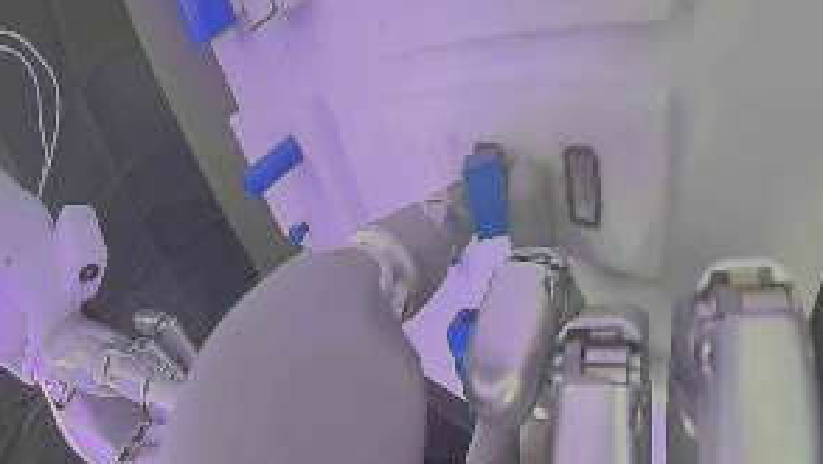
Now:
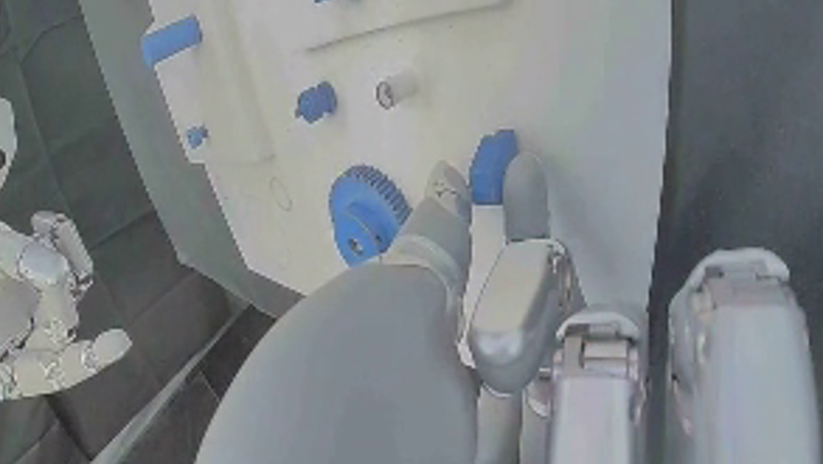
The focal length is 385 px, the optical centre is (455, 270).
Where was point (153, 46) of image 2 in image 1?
[256, 175]
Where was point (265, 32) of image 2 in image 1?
[381, 178]
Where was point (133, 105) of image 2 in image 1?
[212, 156]
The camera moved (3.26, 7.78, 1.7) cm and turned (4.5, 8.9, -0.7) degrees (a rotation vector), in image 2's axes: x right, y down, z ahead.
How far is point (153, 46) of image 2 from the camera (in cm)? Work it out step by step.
Match in image 1: (256, 175)
Lens distortion: too large to triangulate
Estimated depth ≈ 17.2 cm
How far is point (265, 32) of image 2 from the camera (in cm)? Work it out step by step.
Match in image 1: (381, 178)
Lens distortion: too large to triangulate
Estimated depth ≈ 17.6 cm
